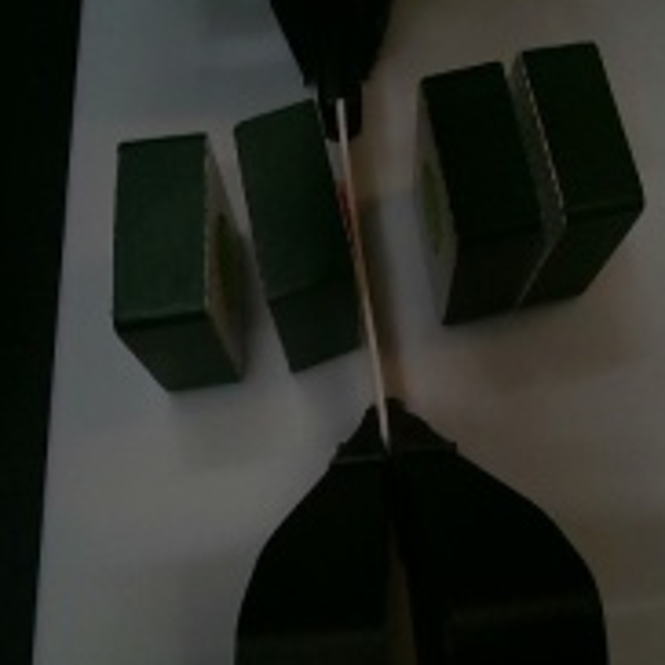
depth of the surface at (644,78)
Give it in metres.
About 0.18 m.
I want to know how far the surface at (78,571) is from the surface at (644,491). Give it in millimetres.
About 147 mm.
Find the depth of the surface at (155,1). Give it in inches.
About 8 in.
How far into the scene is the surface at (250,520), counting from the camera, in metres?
About 0.15 m.
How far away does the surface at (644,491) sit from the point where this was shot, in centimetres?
About 14 cm.
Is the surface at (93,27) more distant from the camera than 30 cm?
No.
